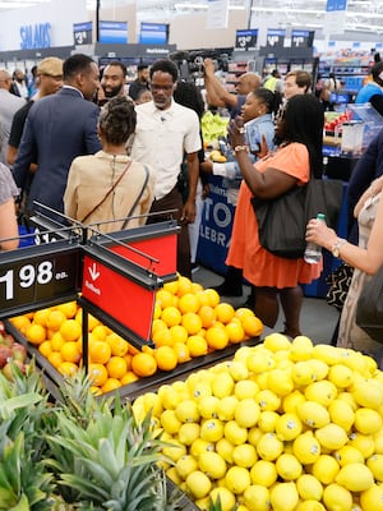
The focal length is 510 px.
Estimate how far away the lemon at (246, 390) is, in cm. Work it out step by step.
Edge pixels: (234, 390), (259, 390)
True size ~ 7.3 cm
Apparent size = 259 - 234 = 25 px
Depth = focal length * true size / apparent size = 510 * 7.3 / 25 = 148.9 cm
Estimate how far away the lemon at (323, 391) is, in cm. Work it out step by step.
Edge pixels: (303, 393), (337, 393)
True size ~ 9.1 cm
Apparent size = 337 - 303 = 34 px
Depth = focal length * true size / apparent size = 510 * 9.1 / 34 = 136.5 cm
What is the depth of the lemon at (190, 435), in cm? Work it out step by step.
Edge pixels: (188, 422), (188, 445)
True size ~ 6.5 cm
Apparent size = 445 - 422 = 23 px
Depth = focal length * true size / apparent size = 510 * 6.5 / 23 = 144.1 cm
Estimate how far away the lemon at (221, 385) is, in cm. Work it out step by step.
Edge pixels: (222, 373), (222, 398)
True size ~ 7.3 cm
Apparent size = 398 - 373 = 25 px
Depth = focal length * true size / apparent size = 510 * 7.3 / 25 = 148.9 cm
